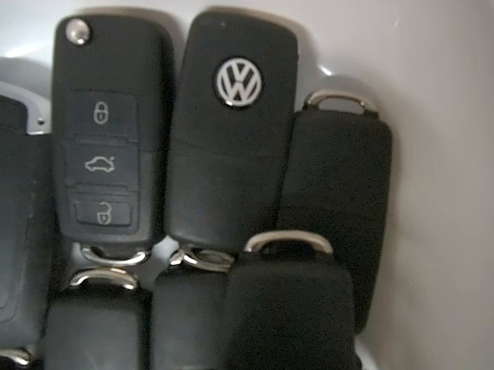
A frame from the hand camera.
Prompt: Could you tell me the width of the black VW car key at pixel (x=229, y=134)? Report lengths in cm.
Response: 3.2

Prompt: Find the depth of the black VW car key at pixel (x=229, y=134). Report lengths in cm.
Response: 9.7

